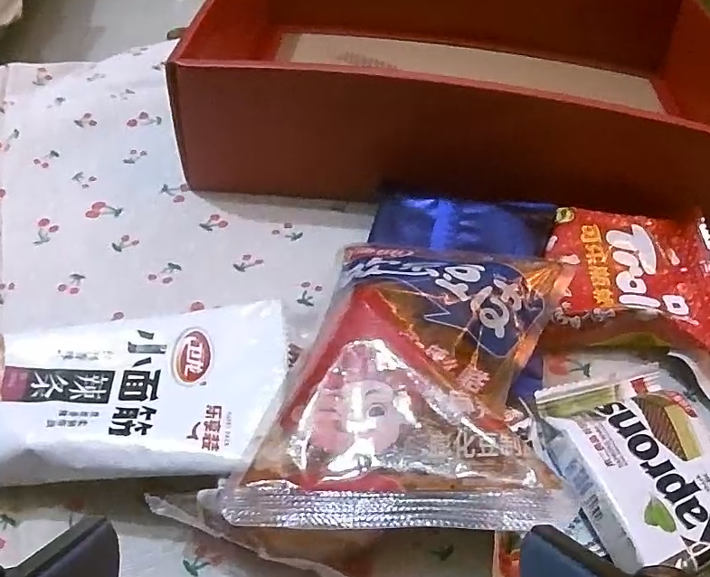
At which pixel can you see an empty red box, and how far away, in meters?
[470,147], 0.279 meters

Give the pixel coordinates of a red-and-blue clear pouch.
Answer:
(407, 419)

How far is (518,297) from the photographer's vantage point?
0.720 feet

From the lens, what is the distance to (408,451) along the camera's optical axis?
0.167 m

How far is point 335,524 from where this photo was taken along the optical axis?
0.525ft

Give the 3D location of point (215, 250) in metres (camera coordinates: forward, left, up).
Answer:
(0.283, 0.059, 0.017)

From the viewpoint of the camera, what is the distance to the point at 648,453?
203 millimetres

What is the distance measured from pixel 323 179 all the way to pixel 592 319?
13.2cm

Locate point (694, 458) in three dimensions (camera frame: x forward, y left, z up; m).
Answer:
(0.204, -0.116, -0.054)

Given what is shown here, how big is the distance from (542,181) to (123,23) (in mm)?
1048

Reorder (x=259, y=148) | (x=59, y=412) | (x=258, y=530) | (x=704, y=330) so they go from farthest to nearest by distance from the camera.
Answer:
(x=259, y=148) > (x=704, y=330) > (x=59, y=412) > (x=258, y=530)

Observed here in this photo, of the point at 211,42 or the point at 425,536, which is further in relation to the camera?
the point at 211,42

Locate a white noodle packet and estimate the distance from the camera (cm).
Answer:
(99, 419), 18.9 cm

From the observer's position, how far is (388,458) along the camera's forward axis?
0.166 meters

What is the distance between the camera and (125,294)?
0.262 m

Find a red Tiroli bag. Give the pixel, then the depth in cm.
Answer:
(642, 292), 26.4 cm

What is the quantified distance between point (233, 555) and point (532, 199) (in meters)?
0.196

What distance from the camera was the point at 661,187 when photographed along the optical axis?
0.279 m

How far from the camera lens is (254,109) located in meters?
0.275

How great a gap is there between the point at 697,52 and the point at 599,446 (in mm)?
287

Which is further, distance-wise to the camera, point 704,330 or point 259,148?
point 259,148
